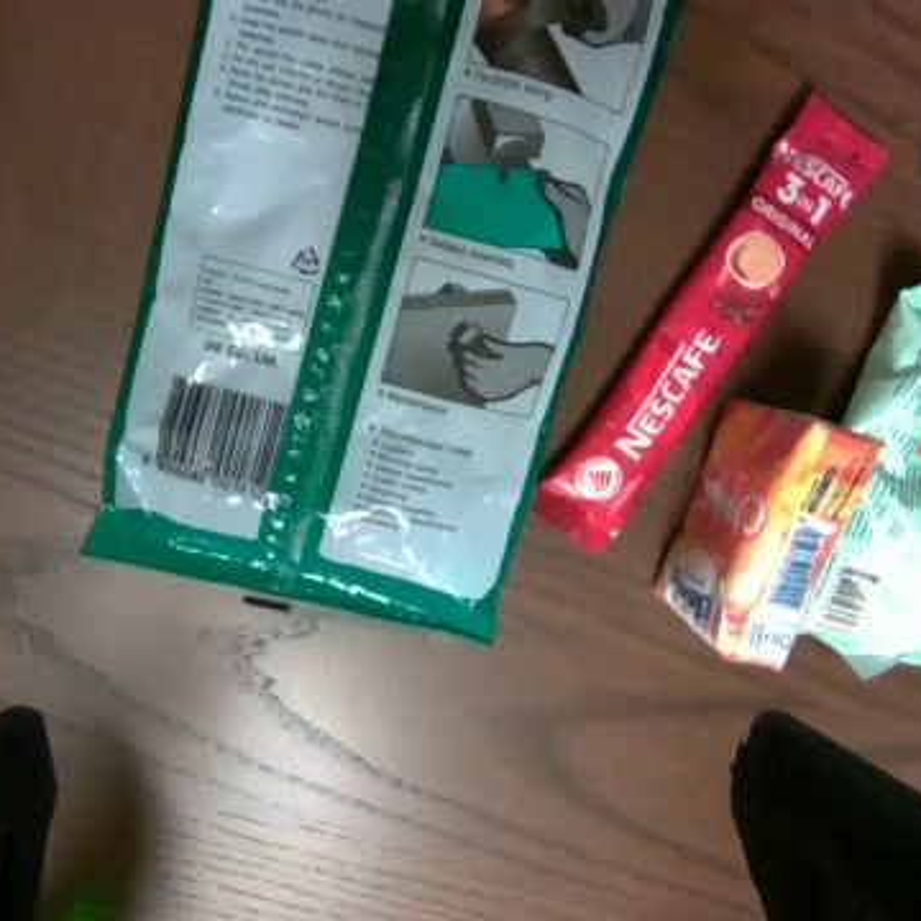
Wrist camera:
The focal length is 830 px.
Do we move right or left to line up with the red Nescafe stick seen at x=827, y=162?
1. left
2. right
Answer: 2
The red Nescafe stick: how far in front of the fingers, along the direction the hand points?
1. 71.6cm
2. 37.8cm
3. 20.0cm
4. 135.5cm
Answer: 3
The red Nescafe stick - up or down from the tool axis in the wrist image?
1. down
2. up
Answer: 2
